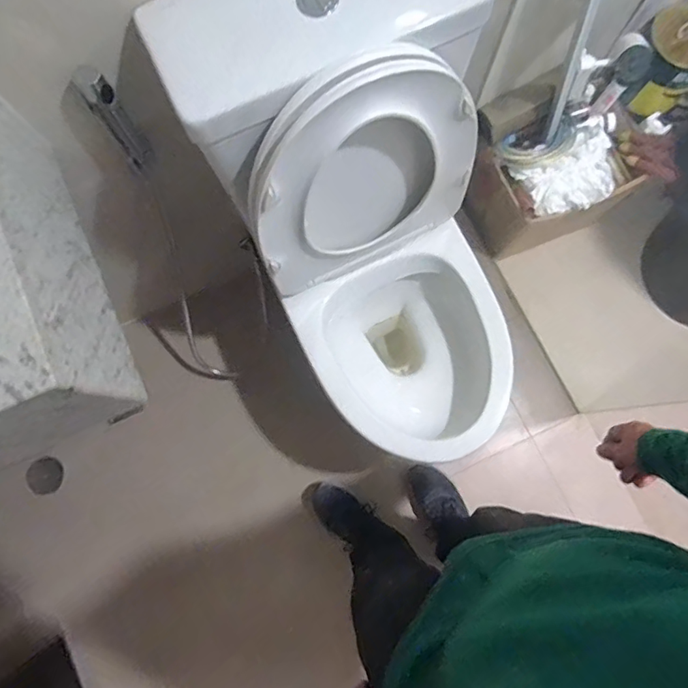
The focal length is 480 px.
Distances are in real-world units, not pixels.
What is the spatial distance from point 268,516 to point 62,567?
1.863ft

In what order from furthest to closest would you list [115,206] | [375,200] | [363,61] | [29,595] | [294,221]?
1. [29,595]
2. [115,206]
3. [375,200]
4. [294,221]
5. [363,61]

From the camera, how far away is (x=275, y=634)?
4.536 ft

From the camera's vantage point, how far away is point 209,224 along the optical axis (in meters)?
1.16

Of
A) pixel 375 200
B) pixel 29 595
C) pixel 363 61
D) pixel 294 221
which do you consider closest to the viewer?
pixel 363 61

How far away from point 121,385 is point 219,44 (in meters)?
0.41

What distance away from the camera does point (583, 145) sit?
43.03 inches

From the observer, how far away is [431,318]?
1050mm

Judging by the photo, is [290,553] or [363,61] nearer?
[363,61]

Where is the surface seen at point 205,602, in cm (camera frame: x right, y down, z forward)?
(-39.5, 74.0, 136.8)

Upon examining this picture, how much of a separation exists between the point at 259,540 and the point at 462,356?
0.92 meters

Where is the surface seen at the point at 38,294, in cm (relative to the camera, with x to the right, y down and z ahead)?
(-29.8, -4.9, 46.7)

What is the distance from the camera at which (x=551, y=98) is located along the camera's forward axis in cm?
106.8

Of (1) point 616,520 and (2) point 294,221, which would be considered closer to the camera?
(2) point 294,221

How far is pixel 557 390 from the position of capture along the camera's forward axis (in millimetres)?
1299

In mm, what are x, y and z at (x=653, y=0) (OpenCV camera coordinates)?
(704, -783, 1089)

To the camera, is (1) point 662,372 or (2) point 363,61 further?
(1) point 662,372

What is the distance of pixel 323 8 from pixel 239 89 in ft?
0.45

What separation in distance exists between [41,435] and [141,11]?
3.819 feet

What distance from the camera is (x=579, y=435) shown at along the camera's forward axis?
1277 millimetres

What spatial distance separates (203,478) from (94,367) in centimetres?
107.4

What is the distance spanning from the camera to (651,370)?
1.33 metres

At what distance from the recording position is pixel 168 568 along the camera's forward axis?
54.77 inches
